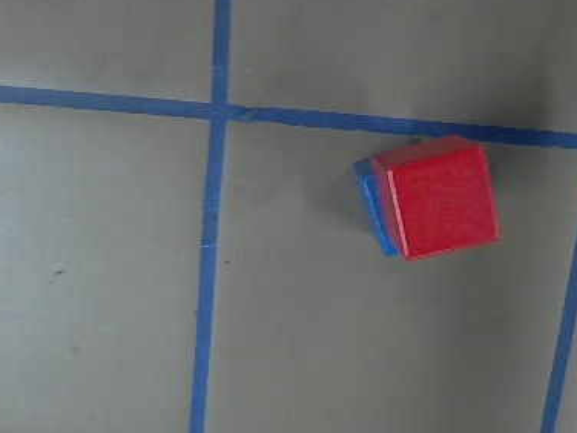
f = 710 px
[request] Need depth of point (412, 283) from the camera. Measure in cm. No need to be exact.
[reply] about 46 cm
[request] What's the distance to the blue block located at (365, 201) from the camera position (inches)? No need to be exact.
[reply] about 16 in
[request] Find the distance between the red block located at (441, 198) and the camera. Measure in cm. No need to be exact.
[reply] about 36 cm
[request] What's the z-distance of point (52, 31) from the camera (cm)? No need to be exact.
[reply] about 42 cm
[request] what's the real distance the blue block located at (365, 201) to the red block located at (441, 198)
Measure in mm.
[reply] about 62 mm
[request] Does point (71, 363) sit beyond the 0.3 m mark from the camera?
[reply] yes
